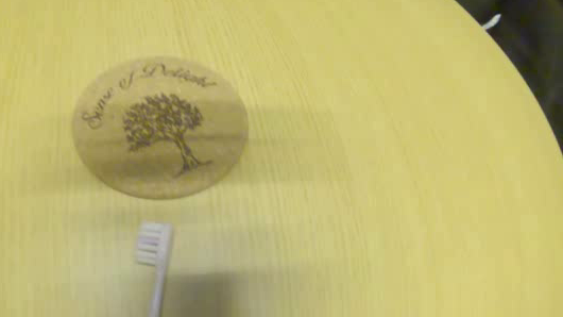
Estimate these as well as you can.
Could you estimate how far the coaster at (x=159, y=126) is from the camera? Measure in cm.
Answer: 16.8 centimeters
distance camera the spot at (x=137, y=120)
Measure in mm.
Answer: 167 millimeters
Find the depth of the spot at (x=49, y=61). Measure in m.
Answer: 0.177 meters
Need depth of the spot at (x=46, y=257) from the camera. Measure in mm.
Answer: 123 millimeters
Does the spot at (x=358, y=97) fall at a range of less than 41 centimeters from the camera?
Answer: yes
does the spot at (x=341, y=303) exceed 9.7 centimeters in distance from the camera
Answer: yes
